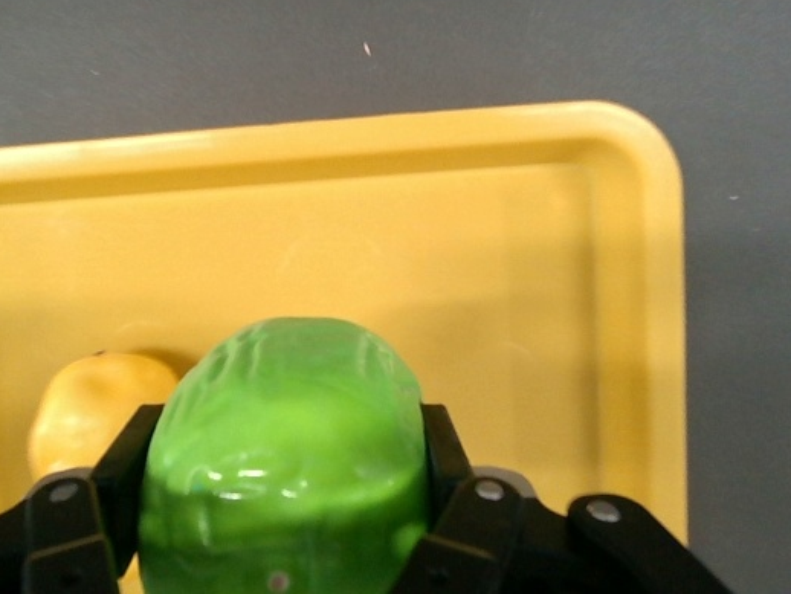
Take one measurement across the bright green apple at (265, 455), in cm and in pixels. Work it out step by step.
Physical span: about 5.8 cm
Edges: (147, 455), (425, 455)
Span in pixels = 425 - 147 = 278 px
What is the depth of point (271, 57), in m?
0.253
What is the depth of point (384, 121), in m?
0.224
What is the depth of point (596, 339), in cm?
25.9
